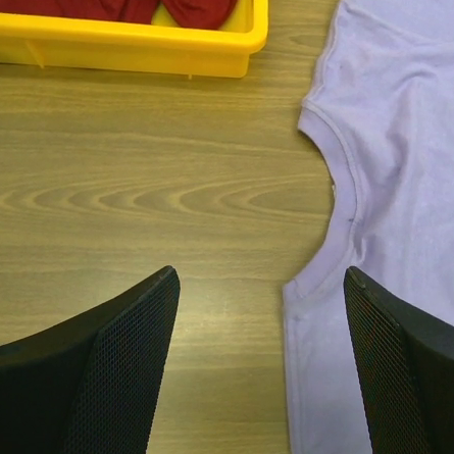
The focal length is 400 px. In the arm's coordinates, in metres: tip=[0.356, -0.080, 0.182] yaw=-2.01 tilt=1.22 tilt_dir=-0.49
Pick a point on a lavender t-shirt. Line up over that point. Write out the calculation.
Lavender t-shirt: pixel (453, 123)
Where the gripper would land: (240, 322)
Gap right in the picture ≈ 0.196 m
Gap up in the picture ≈ 0.186 m
Picture right, in the arm's axes = (cos(yaw), sin(yaw)) = (cos(-2.01), sin(-2.01)) = (-0.425, -0.905)
Picture up, in the arm's axes = (-sin(yaw), cos(yaw)) = (0.905, -0.425)
Move = gap right × picture right + gap up × picture up = 0.196 × (-0.425, -0.905) + 0.186 × (0.905, -0.425) = (0.085, -0.256) m
Goal = tip + move = (0.356, -0.080) + (0.085, -0.256) = (0.441, -0.336) m
Distance to move = √(0.085² + (-0.256)²) = 0.270 m
Lined up before the move (within 0.02 m)? 0.270 ≥ 0.02, so no
